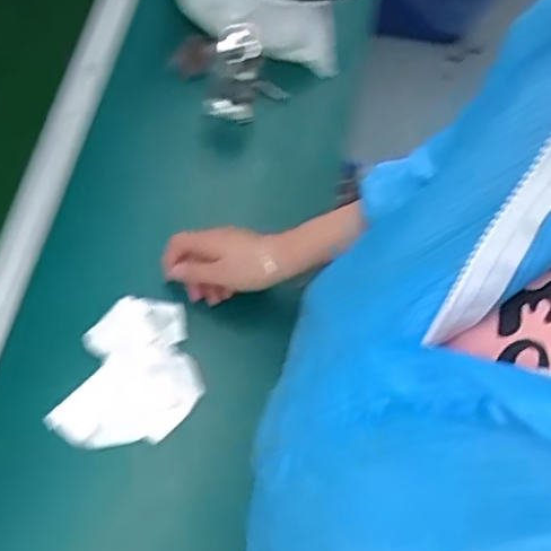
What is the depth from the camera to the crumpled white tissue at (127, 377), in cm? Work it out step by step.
Edges: (45, 416), (187, 416)
Actual size parallel to the image plane: about 14.2 cm
Apparent size = 187 - 45 = 142 px
Focal length: about 680 px
Depth = focal length * actual size / apparent size = 680 * 14.2 / 142 = 68.0 cm
